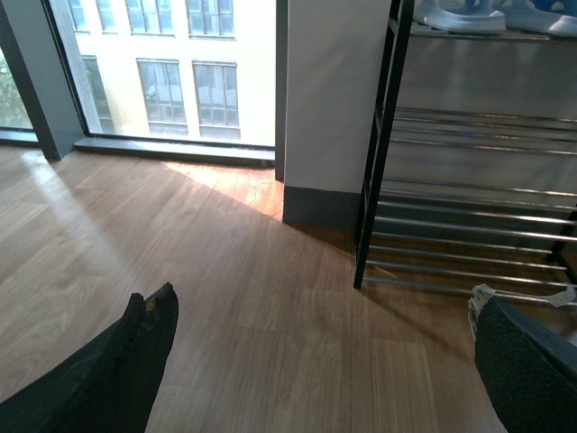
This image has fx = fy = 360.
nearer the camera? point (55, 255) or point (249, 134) Point (55, 255)
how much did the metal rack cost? Can't tell the rack's price from a photo.
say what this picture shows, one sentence A room with a wood-look floor, big windows and a dark metal rack with pale blue footwear on an upper shelf, seen between two dark gripper fingers.
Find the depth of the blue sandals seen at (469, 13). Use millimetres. 519 millimetres
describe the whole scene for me An indoor space with a brown wood-look floor and large dark-framed windows facing a pale building. A slatted metal rack stands on the right against a white wall, with light blue footwear up top and its lower shelves mostly empty. Two black gripper fingers stick in from the bottom corners.
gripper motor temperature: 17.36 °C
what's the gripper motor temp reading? It reads 17.36 °C.
